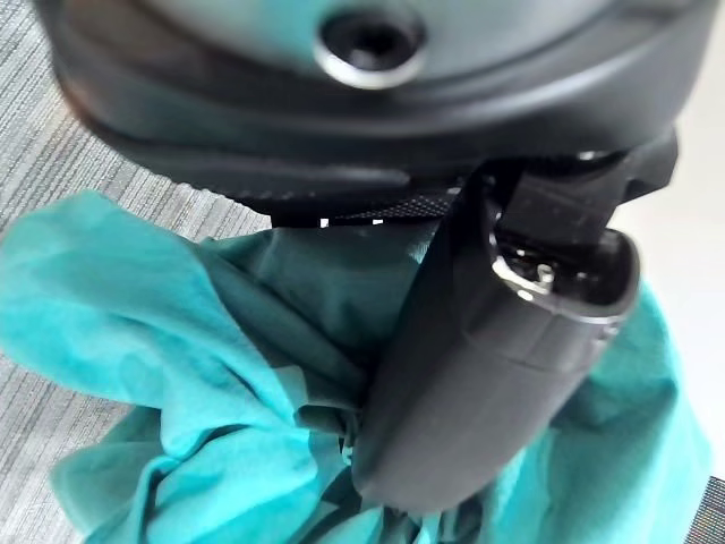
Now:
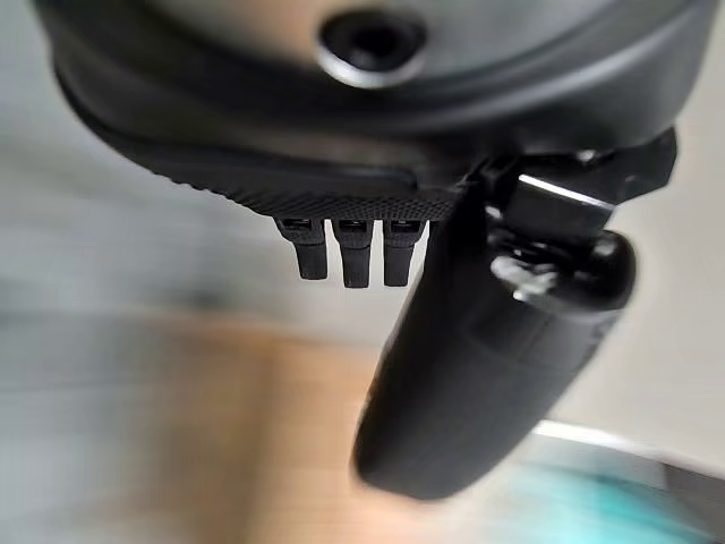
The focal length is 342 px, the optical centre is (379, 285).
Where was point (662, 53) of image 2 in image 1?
on the gripper
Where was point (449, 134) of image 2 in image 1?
on the gripper
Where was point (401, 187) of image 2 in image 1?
on the gripper
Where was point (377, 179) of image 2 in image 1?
on the gripper
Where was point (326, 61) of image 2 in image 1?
moved
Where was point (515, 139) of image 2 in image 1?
on the gripper
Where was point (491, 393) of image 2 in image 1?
on the gripper
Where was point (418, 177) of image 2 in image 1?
on the gripper
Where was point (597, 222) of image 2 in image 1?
on the gripper
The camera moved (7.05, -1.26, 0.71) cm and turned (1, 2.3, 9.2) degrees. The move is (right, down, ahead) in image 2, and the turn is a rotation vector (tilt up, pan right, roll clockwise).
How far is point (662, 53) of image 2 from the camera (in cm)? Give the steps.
Same point in image 1: it moves with the camera, so can't triangulate
Estimated depth ≈ 3.9 cm
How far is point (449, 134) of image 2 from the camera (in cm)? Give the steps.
Same point in image 1: it moves with the camera, so can't triangulate
Estimated depth ≈ 5.3 cm
